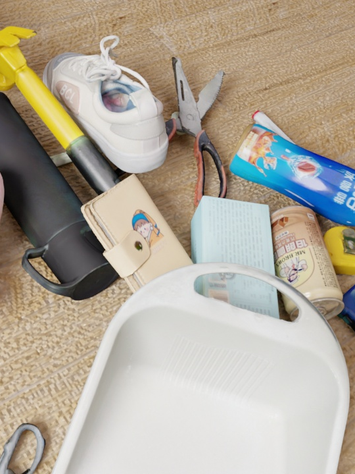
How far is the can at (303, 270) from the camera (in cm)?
63.3
